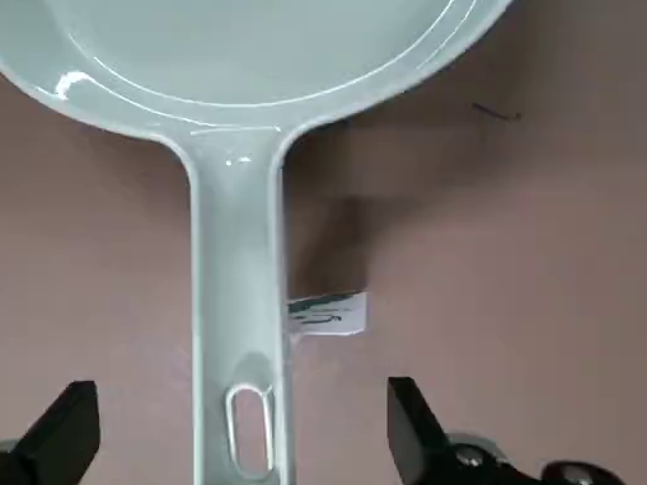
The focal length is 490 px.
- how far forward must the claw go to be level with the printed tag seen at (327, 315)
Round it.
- 0.07 m along the approach axis.
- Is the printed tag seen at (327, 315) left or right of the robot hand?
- Right, I think.
